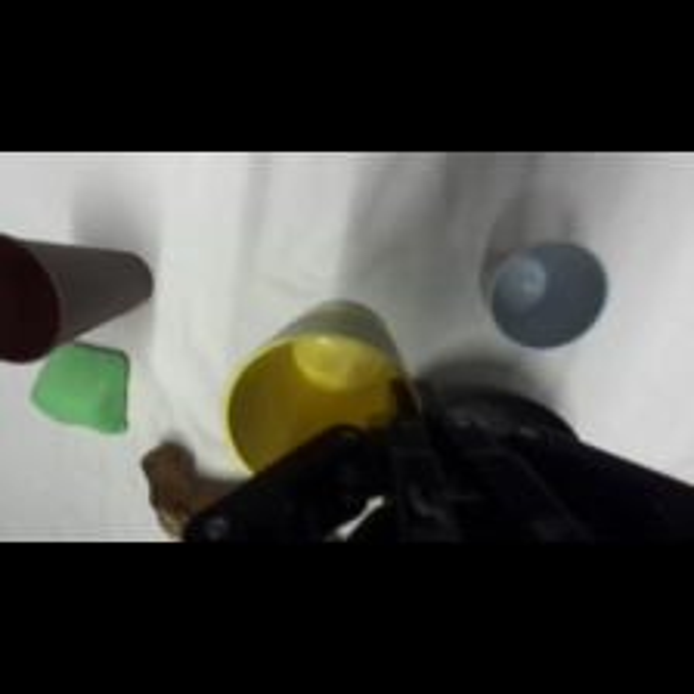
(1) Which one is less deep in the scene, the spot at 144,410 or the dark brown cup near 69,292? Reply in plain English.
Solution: Comparing the spot at 144,410 with the dark brown cup near 69,292, the nearer to the camera is the dark brown cup near 69,292.
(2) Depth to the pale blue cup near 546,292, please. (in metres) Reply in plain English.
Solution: Along the camera's viewing axis, the pale blue cup near 546,292 is 0.321 m out.
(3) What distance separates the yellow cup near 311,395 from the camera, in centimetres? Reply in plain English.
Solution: Along the camera's viewing axis, the yellow cup near 311,395 is 20.5 cm out.
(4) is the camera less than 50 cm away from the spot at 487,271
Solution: Yes.
